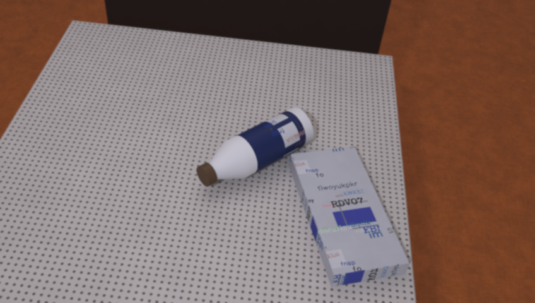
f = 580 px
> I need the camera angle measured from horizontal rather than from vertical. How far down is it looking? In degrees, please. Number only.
45
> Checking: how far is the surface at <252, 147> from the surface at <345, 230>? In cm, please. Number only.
16.6
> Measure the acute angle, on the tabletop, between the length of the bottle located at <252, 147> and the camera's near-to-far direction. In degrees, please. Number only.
47
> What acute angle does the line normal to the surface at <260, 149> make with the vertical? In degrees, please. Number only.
45
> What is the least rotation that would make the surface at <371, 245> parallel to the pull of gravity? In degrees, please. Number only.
90
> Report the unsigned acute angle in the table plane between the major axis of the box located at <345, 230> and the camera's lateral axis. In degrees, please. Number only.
77
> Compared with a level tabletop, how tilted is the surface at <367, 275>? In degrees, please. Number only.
90
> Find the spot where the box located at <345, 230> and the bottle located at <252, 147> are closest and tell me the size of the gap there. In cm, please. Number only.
0.5
